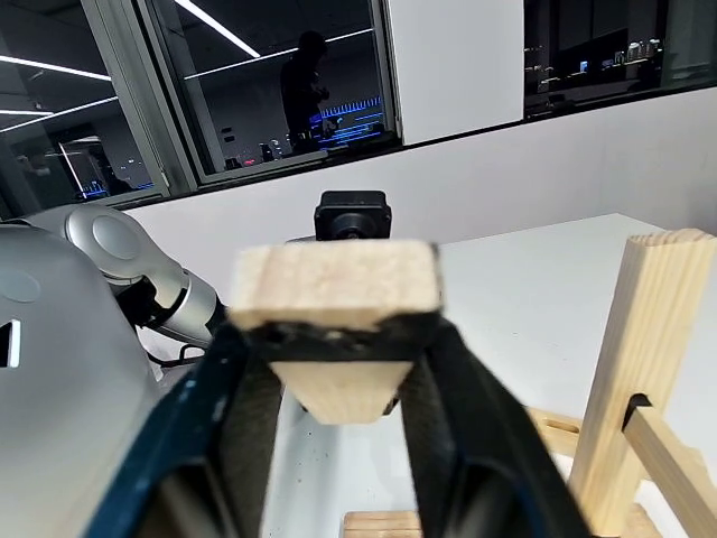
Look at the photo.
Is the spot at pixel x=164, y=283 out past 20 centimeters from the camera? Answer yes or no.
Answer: Yes
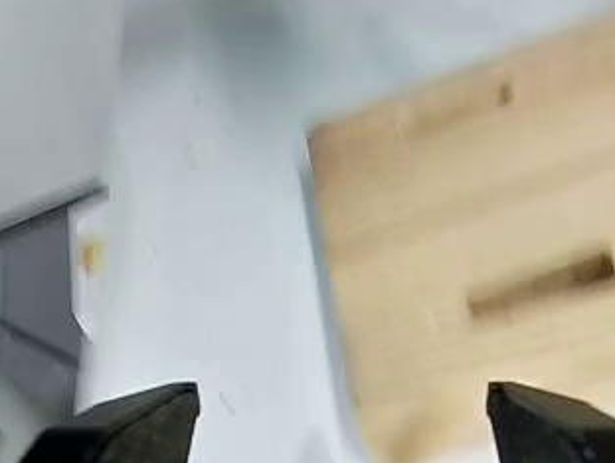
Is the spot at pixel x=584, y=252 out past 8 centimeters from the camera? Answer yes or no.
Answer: Yes
